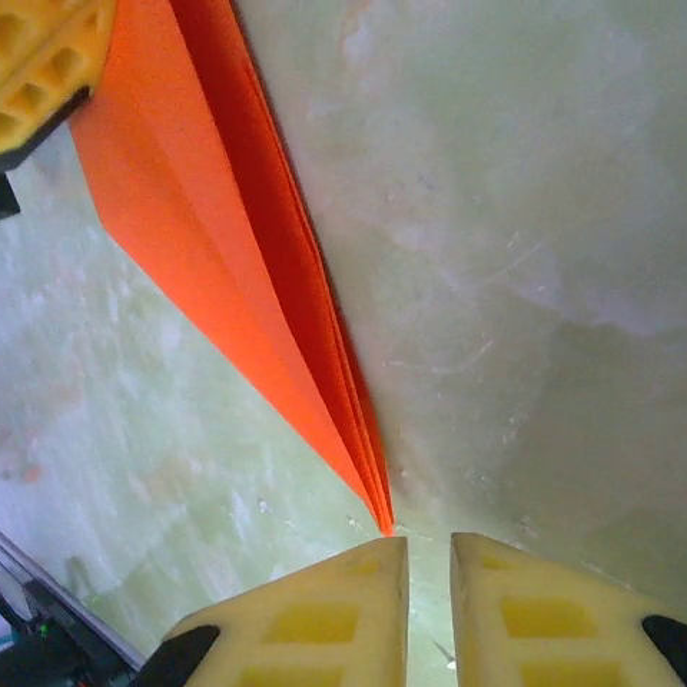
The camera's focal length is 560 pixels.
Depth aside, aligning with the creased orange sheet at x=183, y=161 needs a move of 6 cm left and 6 cm up.
